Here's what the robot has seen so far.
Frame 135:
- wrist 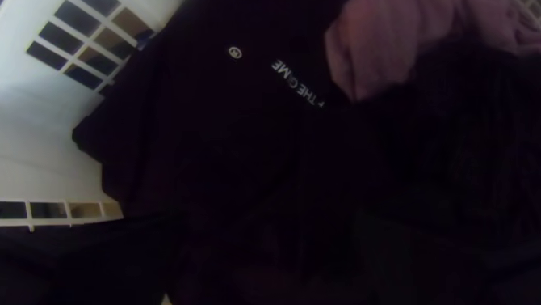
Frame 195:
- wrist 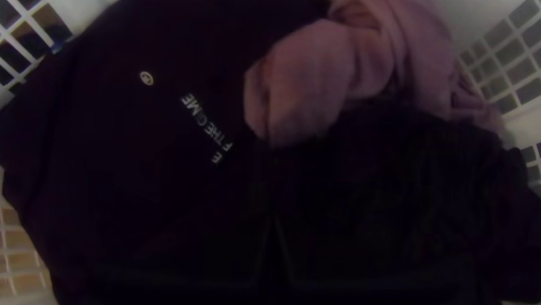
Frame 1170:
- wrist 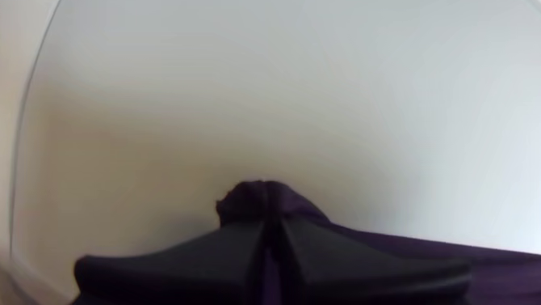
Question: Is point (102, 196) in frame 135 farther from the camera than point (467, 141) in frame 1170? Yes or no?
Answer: No

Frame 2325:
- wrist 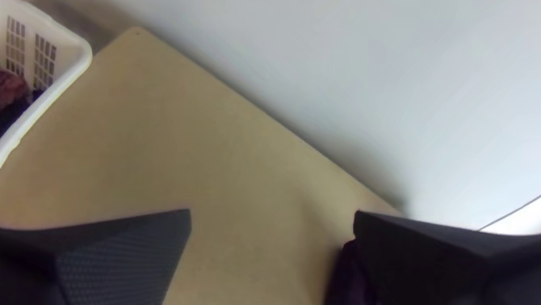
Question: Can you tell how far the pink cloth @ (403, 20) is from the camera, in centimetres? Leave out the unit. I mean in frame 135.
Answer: 14.9

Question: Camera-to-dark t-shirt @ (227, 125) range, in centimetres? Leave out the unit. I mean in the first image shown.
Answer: 18.3

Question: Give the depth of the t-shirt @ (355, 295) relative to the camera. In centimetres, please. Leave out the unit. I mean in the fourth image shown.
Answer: 49.2

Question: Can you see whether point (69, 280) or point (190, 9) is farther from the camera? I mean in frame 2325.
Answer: point (190, 9)

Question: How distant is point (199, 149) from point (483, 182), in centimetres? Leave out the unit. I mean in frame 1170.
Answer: 58.7

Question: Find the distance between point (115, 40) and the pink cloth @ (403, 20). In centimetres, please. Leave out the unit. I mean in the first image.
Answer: 20.3

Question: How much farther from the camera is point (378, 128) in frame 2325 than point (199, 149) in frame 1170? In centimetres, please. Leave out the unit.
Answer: 26.5

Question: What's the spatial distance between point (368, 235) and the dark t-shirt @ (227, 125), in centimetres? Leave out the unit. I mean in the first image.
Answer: 12.2

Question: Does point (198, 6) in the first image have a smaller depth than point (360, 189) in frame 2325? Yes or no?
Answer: Yes

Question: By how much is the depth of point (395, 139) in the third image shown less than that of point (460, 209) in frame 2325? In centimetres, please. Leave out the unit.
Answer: 46.3

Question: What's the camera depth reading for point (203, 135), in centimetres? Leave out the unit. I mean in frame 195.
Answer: 16.1

